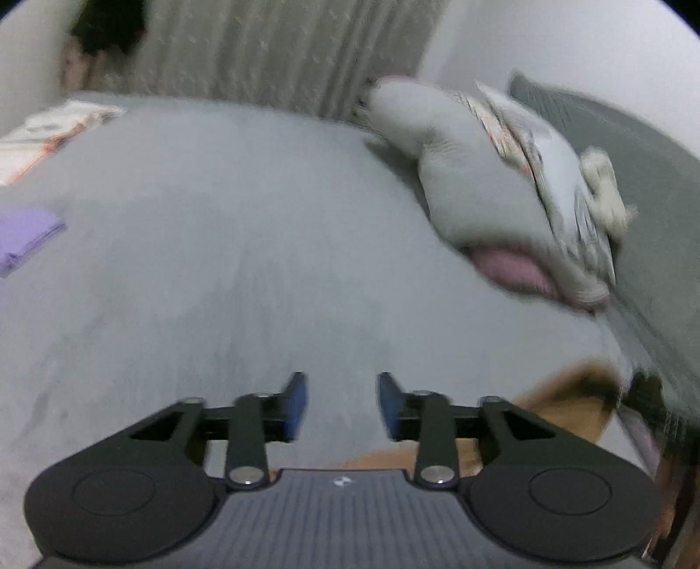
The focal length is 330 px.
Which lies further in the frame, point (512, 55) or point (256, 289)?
point (512, 55)

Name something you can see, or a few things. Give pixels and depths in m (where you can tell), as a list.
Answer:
- purple cloth [26,236]
- brown garment [569,407]
- pink pillow [512,267]: 0.614 m
- bare sheet [263,219]: 0.554 m

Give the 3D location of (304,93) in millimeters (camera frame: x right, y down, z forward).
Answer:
(-265, -1473, 1948)

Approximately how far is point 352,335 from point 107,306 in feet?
1.045

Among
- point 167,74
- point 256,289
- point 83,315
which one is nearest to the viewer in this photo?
point 83,315

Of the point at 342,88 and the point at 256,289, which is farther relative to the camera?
the point at 342,88

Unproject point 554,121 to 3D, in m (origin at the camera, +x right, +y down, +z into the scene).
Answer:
(0.891, -0.757, 0.989)

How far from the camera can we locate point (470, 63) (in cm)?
166.4

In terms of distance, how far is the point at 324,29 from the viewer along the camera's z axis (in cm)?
161.6

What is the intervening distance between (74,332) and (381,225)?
587 millimetres

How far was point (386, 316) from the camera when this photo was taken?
462 mm

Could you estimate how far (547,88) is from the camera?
1005 mm

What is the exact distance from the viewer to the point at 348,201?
2.323ft

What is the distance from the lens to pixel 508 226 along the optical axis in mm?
592

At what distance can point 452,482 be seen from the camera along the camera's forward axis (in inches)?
2.21

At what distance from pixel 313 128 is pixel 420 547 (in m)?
1.316

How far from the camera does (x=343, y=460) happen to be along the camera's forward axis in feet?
0.952

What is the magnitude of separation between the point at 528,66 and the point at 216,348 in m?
1.929
